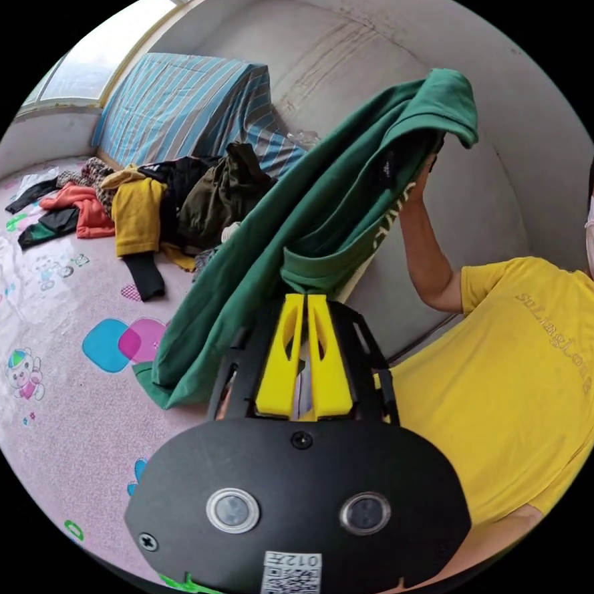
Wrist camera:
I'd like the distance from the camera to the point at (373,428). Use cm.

4.8 cm

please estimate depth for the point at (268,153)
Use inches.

35.4 in

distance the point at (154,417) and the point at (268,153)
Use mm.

1278 mm

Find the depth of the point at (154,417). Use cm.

28.9 cm

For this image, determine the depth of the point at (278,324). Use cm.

9.5 cm

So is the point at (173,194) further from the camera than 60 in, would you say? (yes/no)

No

